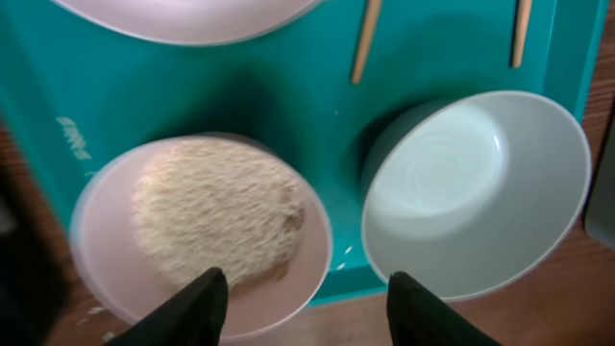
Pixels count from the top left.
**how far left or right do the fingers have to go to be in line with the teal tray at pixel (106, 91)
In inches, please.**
left 4.2

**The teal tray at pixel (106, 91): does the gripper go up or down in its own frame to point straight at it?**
up

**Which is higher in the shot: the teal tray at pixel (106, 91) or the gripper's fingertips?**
the teal tray at pixel (106, 91)

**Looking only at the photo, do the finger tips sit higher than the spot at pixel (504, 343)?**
yes

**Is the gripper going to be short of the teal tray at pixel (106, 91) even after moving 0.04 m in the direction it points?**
yes

